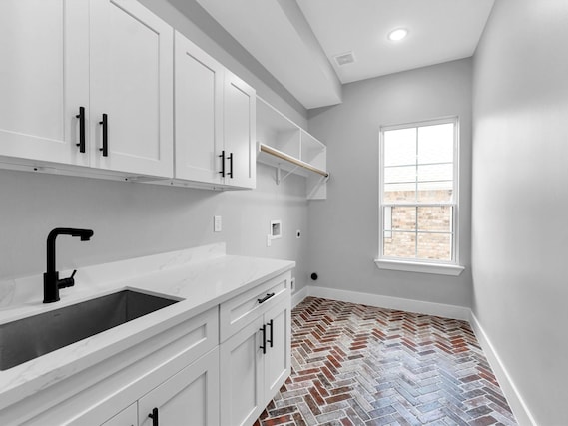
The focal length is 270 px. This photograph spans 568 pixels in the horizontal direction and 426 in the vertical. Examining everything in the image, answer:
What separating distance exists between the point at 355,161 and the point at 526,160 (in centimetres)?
225

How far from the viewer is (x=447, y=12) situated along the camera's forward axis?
8.27 feet

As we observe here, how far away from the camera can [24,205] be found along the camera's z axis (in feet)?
3.90

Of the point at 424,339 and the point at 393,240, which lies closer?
the point at 424,339

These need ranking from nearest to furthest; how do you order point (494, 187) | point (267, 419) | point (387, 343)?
point (267, 419), point (494, 187), point (387, 343)

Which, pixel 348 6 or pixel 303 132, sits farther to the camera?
pixel 303 132

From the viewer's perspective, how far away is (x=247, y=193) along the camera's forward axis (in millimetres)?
2671

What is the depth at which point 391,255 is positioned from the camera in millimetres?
3671

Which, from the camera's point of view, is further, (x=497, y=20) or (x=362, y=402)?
(x=497, y=20)

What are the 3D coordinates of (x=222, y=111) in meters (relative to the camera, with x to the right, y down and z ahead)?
(-0.41, -0.68, 1.82)

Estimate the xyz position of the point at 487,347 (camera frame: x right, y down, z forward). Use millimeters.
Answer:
(1832, 1210, 2419)

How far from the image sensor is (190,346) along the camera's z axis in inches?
45.5

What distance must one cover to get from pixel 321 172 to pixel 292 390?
256cm

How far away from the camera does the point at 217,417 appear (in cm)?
129

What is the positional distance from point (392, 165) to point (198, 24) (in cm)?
278

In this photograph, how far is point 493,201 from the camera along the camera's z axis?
2287mm

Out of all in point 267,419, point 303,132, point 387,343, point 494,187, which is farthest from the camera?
point 303,132

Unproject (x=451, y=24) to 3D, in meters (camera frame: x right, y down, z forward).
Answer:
(1.66, -1.87, 2.67)

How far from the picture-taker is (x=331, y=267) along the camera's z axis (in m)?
3.99

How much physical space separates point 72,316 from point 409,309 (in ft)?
11.6

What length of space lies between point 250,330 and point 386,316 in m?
2.42

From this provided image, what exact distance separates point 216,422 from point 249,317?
1.60 feet

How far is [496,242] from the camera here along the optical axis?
7.24 feet
